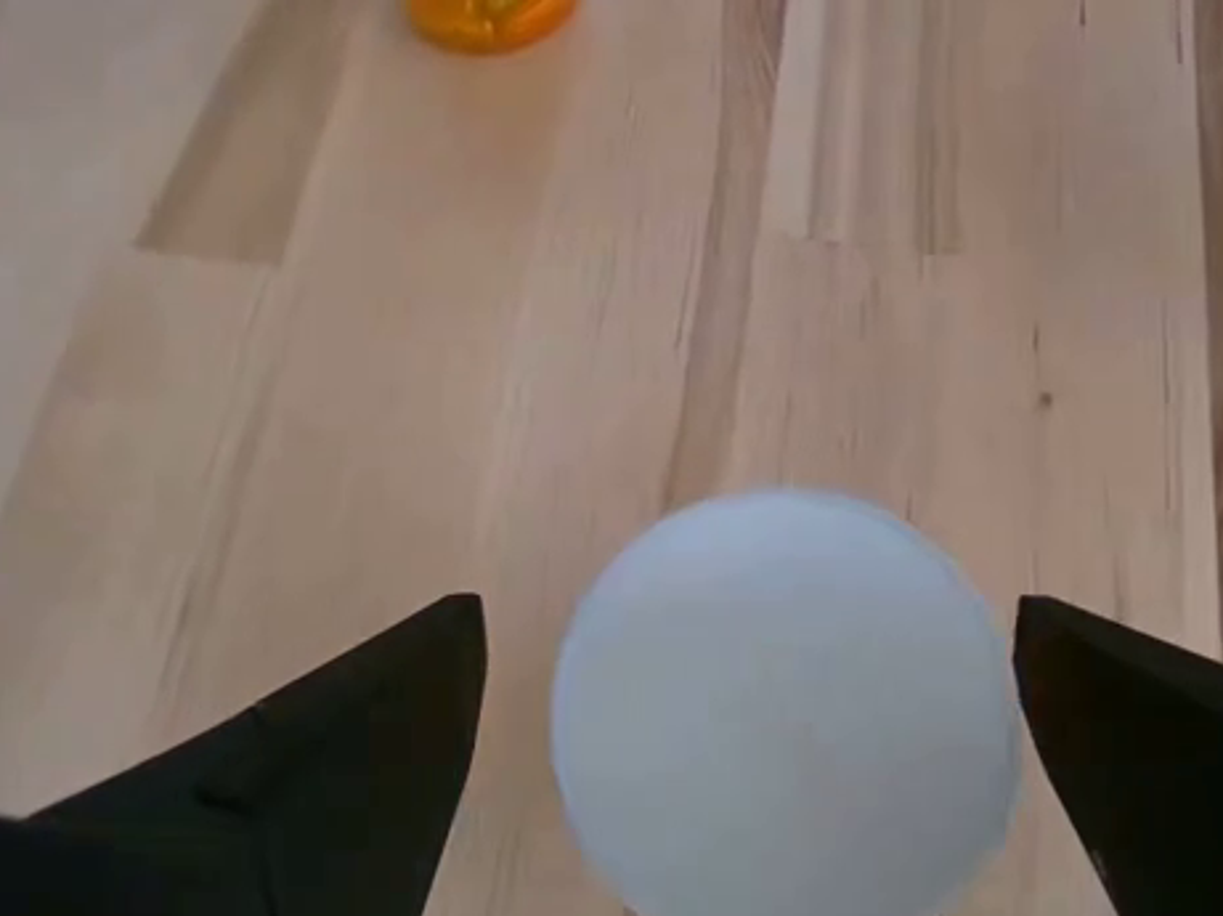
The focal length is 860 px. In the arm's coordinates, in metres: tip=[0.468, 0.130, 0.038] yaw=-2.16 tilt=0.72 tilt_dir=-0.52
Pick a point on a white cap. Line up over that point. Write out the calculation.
White cap: pixel (783, 715)
Spot straight below the gripper: (766, 622)
Gap right in the picture ≈ 0.001 m
Gap up in the picture ≈ -0.014 m
Picture right, in the arm's axes = (cos(yaw), sin(yaw)) = (cos(-2.16), sin(-2.16)) = (-0.556, -0.831)
Picture up, in the arm's axes = (-sin(yaw), cos(yaw)) = (0.831, -0.556)
Move = gap right * picture right + gap up * picture up = 0.001 * (-0.556, -0.831) + (-0.014) * (0.831, -0.556) = (-0.012, 0.007) m
Target = tip + move = (0.468, 0.130) + (-0.012, 0.007) = (0.456, 0.137) m
Distance to move = sqrt((-0.012)^2 + 0.007^2) = 0.014 m
Lined up before the move (within 0.02 m)? 0.014 < 0.02, so yes
